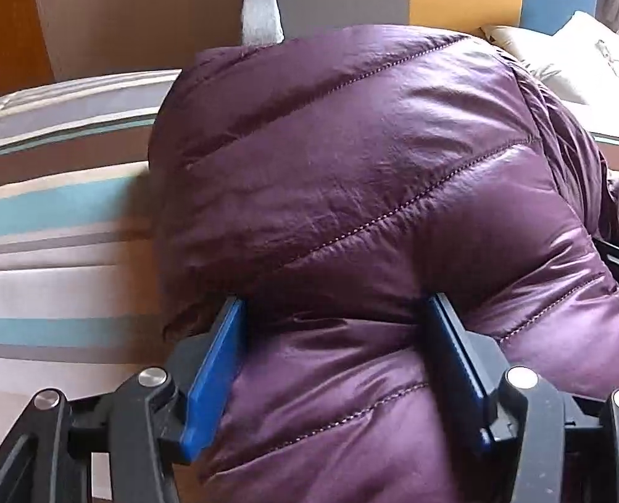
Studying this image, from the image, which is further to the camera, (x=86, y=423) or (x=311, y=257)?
(x=311, y=257)

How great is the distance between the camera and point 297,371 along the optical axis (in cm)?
10.5

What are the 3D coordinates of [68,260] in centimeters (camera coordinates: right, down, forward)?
(-14.8, 0.9, 19.9)

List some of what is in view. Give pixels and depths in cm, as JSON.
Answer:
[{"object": "purple jacket", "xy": [371, 195], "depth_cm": 12.2}]

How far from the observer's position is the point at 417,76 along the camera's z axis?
0.14 meters

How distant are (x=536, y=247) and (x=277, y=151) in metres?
0.10

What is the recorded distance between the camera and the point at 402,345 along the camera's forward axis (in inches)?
4.47

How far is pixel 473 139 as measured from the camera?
12.7 cm

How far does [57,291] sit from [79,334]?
3.5 cm

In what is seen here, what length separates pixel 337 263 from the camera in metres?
0.12

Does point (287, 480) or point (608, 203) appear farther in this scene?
point (608, 203)

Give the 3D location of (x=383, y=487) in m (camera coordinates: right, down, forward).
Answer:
(0.016, 0.057, 0.076)

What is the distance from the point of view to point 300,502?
0.08 metres

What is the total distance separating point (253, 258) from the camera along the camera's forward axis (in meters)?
0.12

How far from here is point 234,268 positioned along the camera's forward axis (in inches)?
4.82

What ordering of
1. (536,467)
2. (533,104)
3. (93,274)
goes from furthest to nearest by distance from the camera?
(93,274)
(533,104)
(536,467)

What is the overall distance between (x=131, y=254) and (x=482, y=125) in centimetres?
19.3

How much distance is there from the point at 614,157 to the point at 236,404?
44.1 cm
